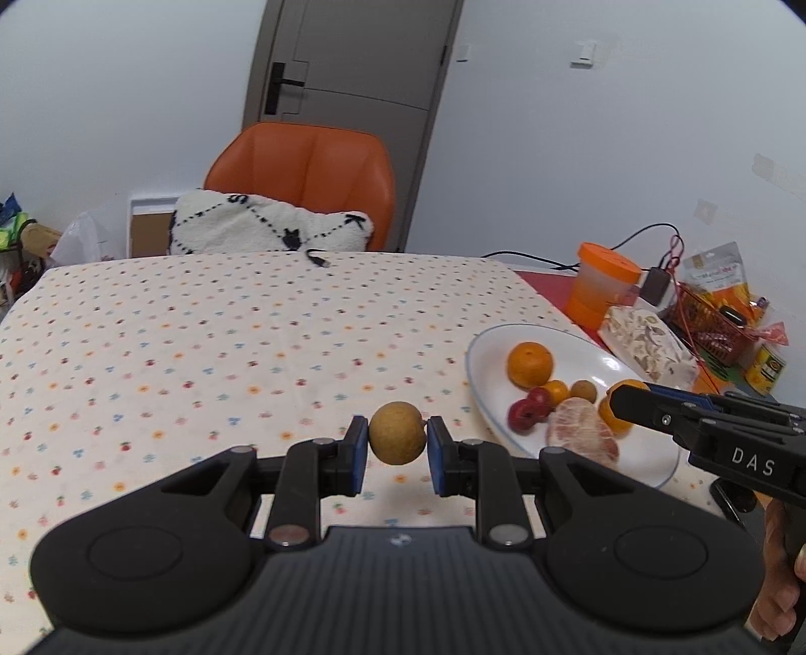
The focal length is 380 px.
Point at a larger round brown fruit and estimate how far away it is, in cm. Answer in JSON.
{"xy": [397, 439], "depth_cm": 14.5}
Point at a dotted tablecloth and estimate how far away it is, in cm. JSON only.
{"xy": [202, 343], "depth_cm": 29.3}
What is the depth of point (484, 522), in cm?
6.4
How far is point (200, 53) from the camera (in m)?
1.022
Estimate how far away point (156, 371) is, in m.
0.251
